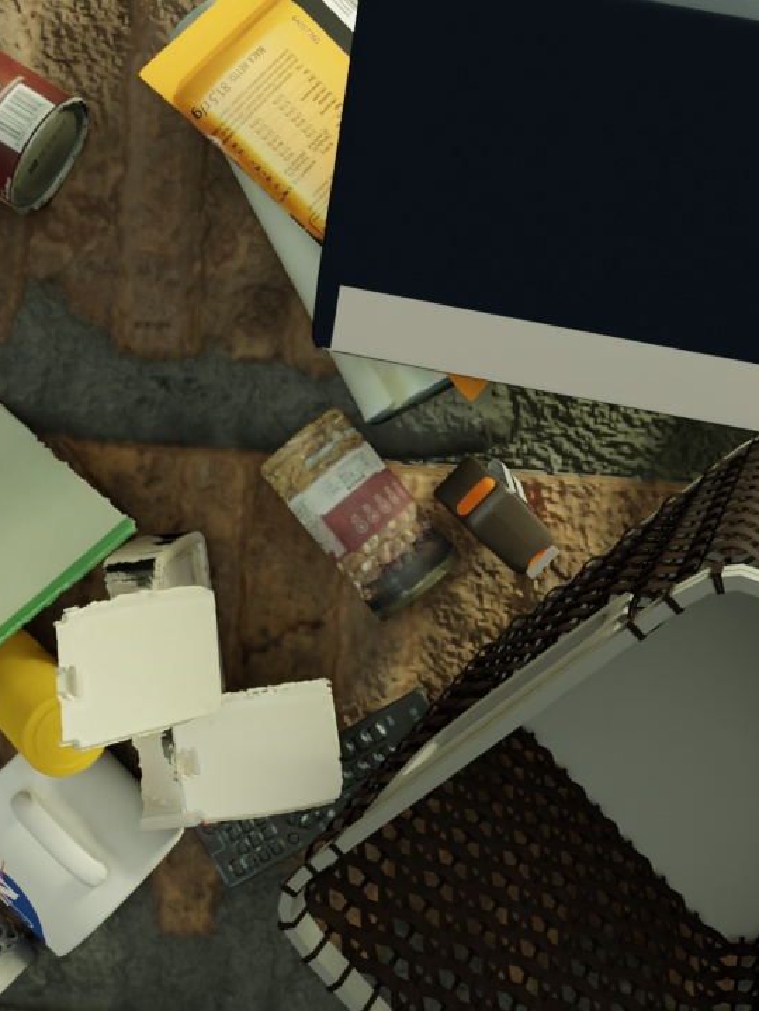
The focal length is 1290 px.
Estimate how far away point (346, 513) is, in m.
0.660
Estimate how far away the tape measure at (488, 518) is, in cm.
68.4
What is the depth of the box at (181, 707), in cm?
62.7
